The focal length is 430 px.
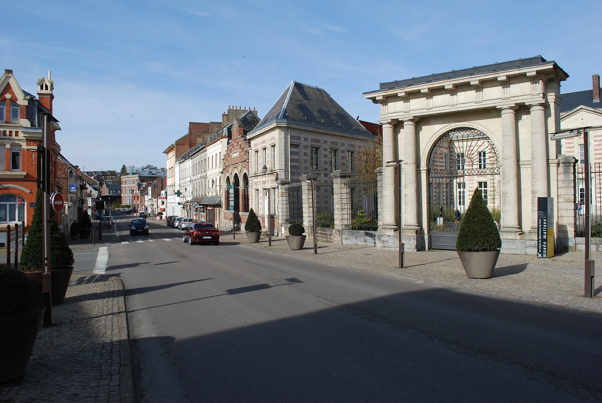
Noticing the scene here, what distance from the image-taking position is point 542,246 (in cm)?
1438

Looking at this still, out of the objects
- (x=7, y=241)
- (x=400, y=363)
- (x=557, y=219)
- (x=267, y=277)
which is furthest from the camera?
(x=557, y=219)

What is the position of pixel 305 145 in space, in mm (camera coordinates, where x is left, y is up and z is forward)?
(-329, 4329, 33031)

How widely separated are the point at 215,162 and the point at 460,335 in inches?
1727

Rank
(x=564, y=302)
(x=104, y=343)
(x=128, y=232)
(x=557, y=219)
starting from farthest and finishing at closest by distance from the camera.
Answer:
(x=128, y=232) > (x=557, y=219) > (x=564, y=302) > (x=104, y=343)

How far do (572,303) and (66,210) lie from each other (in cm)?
4206

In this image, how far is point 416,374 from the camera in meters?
4.99

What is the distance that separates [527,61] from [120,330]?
15.7 meters

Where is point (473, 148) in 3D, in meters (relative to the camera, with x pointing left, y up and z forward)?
(-6.79, 2.08, 16.83)

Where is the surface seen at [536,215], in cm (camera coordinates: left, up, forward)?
(-857, -50, 1560)

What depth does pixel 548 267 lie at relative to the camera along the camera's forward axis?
12.7 meters

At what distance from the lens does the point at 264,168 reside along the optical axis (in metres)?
32.4

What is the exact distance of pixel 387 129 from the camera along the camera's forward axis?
18828 mm

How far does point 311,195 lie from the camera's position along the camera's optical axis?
2505 cm

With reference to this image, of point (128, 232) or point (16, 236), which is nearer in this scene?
point (16, 236)

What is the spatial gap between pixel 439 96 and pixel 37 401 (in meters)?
16.8

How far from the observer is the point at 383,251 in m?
18.1

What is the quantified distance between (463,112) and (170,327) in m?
14.4

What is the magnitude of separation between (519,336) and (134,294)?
832cm

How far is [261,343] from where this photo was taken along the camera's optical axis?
6281 millimetres

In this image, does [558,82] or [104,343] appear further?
[558,82]

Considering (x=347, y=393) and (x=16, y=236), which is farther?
(x=16, y=236)

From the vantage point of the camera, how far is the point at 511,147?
52.1 feet
